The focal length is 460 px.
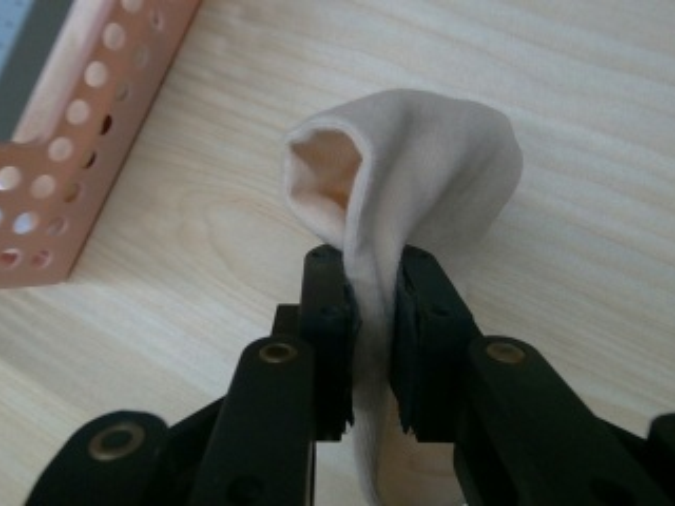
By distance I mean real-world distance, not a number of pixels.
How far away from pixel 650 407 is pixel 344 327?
0.468 ft

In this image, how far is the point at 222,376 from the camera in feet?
0.62

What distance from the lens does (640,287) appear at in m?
0.16

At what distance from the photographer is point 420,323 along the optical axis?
0.252 feet

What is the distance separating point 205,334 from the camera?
0.625 feet

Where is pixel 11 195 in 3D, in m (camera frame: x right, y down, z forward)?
(-0.110, -0.020, 0.151)

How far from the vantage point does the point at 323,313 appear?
78 mm

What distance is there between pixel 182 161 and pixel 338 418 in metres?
0.15

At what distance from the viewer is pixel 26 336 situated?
206 mm

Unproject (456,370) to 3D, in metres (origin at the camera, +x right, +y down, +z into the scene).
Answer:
(0.020, 0.019, 0.076)

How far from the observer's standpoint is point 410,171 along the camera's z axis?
9.6cm

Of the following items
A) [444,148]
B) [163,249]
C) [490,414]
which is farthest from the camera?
[163,249]

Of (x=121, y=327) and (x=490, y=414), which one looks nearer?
(x=490, y=414)

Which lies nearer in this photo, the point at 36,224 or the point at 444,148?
the point at 444,148

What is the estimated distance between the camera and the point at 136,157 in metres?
0.20

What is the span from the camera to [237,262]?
190mm

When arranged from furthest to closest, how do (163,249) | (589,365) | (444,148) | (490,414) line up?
(163,249)
(589,365)
(444,148)
(490,414)

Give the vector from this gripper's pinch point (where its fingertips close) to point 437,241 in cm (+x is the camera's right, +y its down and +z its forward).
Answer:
(2.4, -1.0, 2.6)

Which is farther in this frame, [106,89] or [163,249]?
[163,249]

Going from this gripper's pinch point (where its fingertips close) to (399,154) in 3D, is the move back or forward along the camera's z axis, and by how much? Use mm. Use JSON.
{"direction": "back", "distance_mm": 18}

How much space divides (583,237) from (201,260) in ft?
0.49

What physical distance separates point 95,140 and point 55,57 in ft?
0.12

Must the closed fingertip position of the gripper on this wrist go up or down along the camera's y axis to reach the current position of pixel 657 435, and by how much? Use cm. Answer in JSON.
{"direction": "down", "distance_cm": 1.6}

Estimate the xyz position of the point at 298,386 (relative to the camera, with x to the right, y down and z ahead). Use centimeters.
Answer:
(-0.5, 1.9, 6.4)

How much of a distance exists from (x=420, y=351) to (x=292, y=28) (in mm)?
162

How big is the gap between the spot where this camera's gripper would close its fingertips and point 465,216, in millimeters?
46
